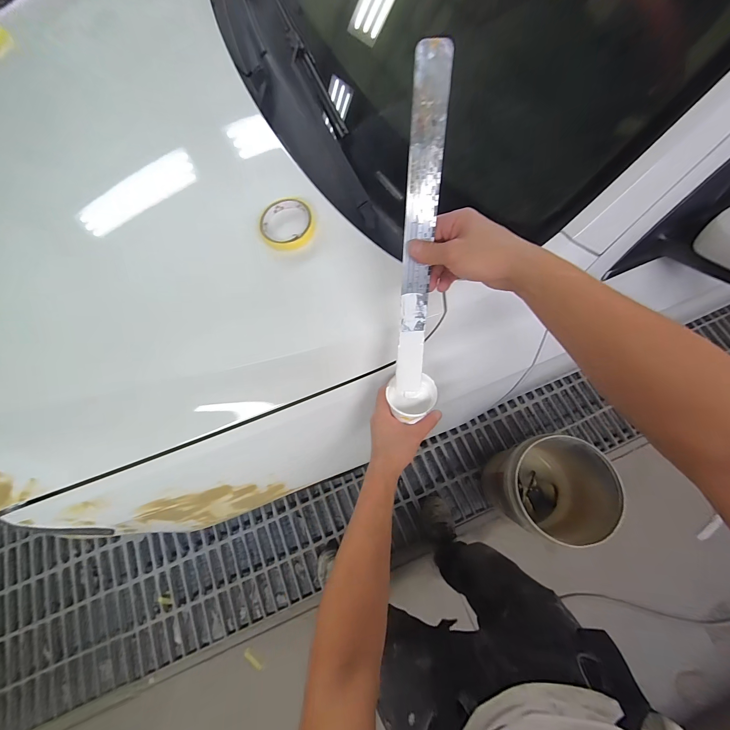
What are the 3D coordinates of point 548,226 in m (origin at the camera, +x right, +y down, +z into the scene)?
(0.264, -0.198, 0.449)

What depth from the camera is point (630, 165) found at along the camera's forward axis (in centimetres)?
39.6

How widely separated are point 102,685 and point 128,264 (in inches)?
72.22

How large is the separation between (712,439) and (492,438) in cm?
118.3

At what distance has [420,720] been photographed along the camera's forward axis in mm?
459

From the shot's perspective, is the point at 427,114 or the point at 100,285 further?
the point at 100,285

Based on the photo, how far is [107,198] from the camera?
5.050ft

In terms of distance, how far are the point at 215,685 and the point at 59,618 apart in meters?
0.62

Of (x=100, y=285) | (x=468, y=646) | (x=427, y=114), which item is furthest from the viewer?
(x=100, y=285)

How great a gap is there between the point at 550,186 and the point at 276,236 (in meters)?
0.41

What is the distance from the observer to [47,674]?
105.7 centimetres

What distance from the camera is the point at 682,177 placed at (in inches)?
15.86

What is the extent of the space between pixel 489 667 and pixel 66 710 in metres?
1.44

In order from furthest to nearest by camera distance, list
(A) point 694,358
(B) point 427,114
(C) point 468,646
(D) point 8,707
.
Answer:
1. (D) point 8,707
2. (C) point 468,646
3. (B) point 427,114
4. (A) point 694,358

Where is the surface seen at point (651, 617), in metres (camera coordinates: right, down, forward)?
(0.985, 0.866, 1.073)

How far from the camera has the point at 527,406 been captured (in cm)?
135.1

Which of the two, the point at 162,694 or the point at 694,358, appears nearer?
the point at 694,358

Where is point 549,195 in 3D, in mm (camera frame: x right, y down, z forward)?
(263, -241, 444)

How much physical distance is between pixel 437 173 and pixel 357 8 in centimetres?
148.8

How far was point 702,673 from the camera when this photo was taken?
977 mm

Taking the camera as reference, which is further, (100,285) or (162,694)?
(100,285)

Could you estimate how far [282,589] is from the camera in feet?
3.76

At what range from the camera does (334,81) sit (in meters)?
1.22
